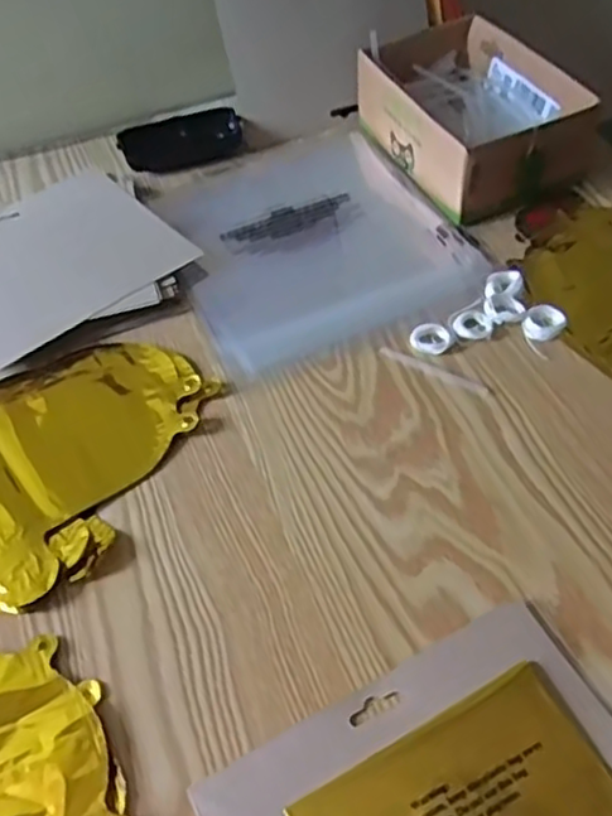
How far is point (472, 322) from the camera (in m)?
0.552
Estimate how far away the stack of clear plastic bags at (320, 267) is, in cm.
64.6
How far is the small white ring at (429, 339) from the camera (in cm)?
54.7
